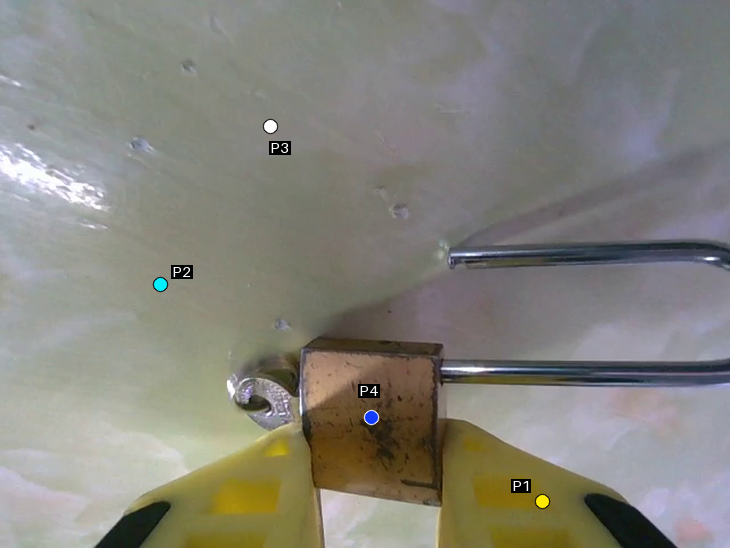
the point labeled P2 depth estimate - 0.08 m
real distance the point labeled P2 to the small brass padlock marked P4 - 0.04 m
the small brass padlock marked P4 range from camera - 0.08 m
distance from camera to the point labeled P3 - 0.07 m
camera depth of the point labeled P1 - 0.06 m
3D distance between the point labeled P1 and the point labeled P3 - 0.07 m
